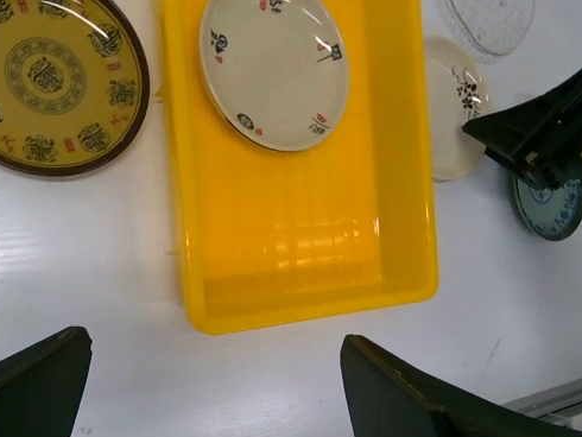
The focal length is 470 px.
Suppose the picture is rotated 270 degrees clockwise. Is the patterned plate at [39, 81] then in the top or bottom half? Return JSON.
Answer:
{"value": "bottom"}
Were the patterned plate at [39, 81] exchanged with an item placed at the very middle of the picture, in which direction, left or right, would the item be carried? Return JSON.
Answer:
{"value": "left"}
